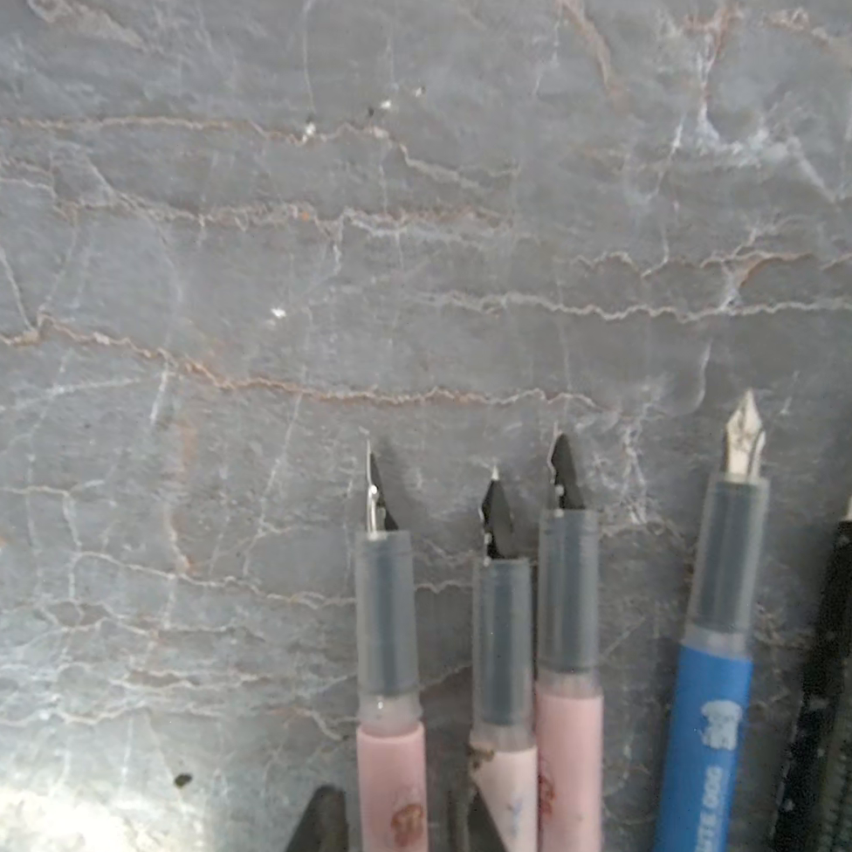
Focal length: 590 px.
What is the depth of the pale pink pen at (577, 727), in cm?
9.8
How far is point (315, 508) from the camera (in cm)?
11.3
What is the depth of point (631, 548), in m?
0.12
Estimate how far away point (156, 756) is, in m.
0.11
